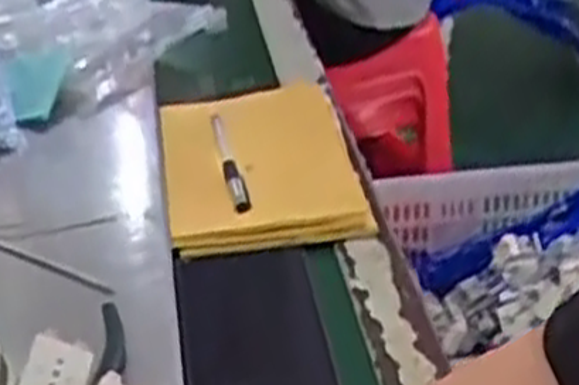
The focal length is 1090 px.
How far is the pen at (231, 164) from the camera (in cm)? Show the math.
Opposite edges: (211, 117), (246, 212)
Real size across the view ~ 7.0 cm
Apparent size = sqrt((246 - 211)**2 + (212 - 117)**2) = 101 px
Distance = focal length * real size / apparent size = 1090 * 7.0 / 101 = 75.5 cm
